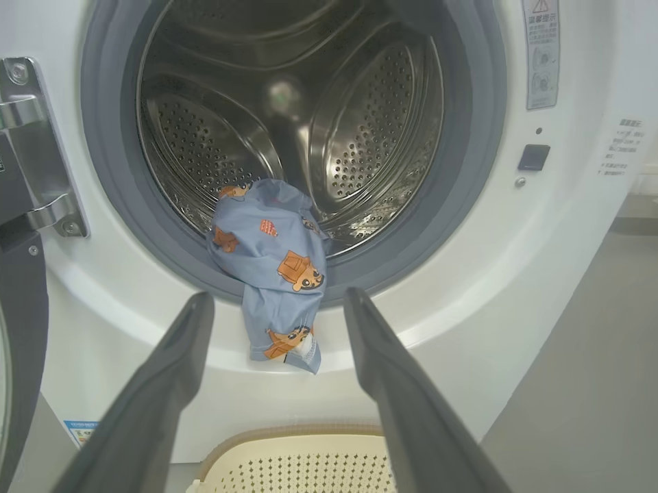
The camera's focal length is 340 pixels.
What's the range from the camera to the clothes at (269, 250) (mm)? Format: JSON
=> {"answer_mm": 332}
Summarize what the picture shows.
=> A two-fingered gripper faces an open front-loading washing machine with a blue patterned cloth hanging out of its drum, above a pale perforated basket.
I want to know how far the point at (40, 467) is from the camera. Answer in mm. Format: JSON
=> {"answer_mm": 417}
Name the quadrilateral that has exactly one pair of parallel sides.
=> A trapezoid
Nearer to camera: the point at (31, 98), or the point at (251, 209)? Format: JSON
=> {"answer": "point at (31, 98)"}
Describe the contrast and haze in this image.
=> Low contrast, slightly hazy
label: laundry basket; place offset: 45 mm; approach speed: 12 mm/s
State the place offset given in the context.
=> The place offset is 45 mm.
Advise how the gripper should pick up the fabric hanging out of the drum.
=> Pinch a loose fold and lift gently
Is the point at (408, 308) set back farther from the camera than the point at (81, 62)? Format: JSON
=> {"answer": true}
